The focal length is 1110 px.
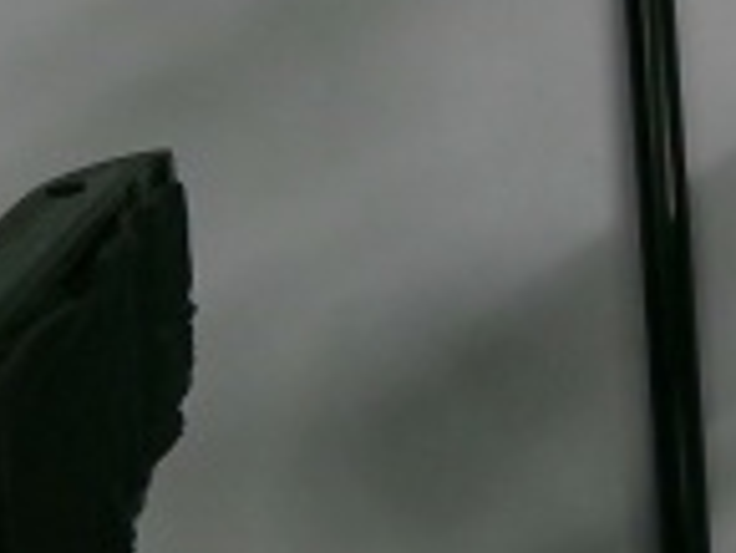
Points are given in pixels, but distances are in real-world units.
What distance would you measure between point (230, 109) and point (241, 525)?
0.054 m

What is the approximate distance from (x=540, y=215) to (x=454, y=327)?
1.8 centimetres

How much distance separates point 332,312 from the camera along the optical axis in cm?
14.2

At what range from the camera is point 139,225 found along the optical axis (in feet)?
0.304

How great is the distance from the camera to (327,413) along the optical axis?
0.143 m

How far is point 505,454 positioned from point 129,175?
0.211 feet

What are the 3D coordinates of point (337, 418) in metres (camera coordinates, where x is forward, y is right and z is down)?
(0.143, -0.003, 0.018)

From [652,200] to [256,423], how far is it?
0.058 m

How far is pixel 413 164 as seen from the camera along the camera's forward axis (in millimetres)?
138

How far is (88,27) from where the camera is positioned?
14.5cm

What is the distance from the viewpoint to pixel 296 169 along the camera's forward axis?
141mm

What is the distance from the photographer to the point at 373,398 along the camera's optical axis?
0.142m

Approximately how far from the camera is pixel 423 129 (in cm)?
13.7

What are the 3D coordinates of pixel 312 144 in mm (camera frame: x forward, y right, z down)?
(140, -7, -17)

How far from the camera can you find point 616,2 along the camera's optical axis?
13.0cm

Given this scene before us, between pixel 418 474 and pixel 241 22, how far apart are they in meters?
0.062

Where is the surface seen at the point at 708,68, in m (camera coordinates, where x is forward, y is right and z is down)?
(0.129, 0.041, -0.025)
